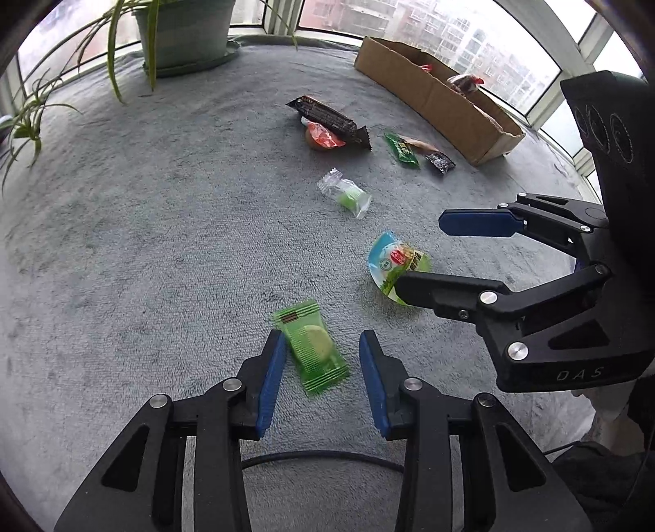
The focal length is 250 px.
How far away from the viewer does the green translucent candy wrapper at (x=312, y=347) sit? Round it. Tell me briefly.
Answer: 12 cm or so.
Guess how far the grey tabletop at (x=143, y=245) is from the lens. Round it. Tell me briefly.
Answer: Depth: 13 cm.
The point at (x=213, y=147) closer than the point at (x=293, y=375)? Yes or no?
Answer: no
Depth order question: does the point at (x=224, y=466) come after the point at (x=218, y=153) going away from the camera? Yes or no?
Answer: no
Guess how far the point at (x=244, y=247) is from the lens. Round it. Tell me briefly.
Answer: Somewhere near 14 cm.
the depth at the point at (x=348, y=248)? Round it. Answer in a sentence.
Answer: The depth is 16 cm.
